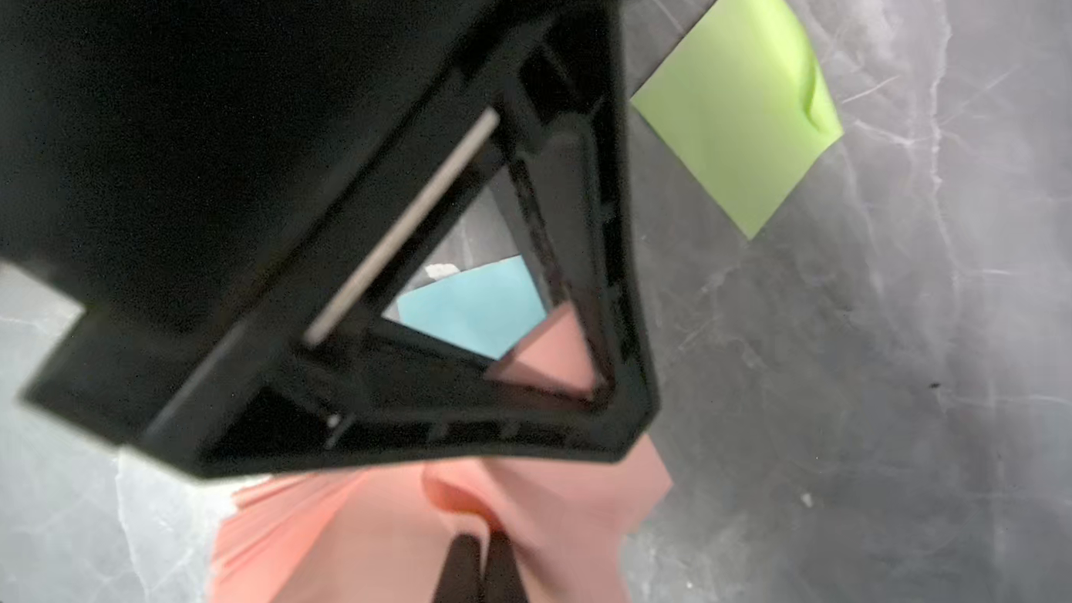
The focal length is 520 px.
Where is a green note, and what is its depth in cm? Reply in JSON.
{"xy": [737, 102], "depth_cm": 21.0}
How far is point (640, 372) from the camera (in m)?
0.092
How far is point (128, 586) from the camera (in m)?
0.175
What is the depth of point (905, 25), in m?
0.223
